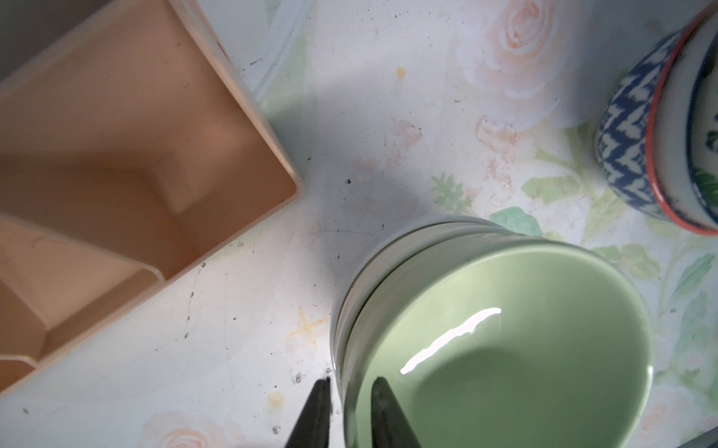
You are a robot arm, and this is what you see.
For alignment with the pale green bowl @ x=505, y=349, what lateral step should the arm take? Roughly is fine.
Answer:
Best guess: 0.08 metres right.
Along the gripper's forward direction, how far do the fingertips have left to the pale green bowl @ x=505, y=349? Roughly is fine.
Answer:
The pale green bowl @ x=505, y=349 is 0.03 metres ahead.
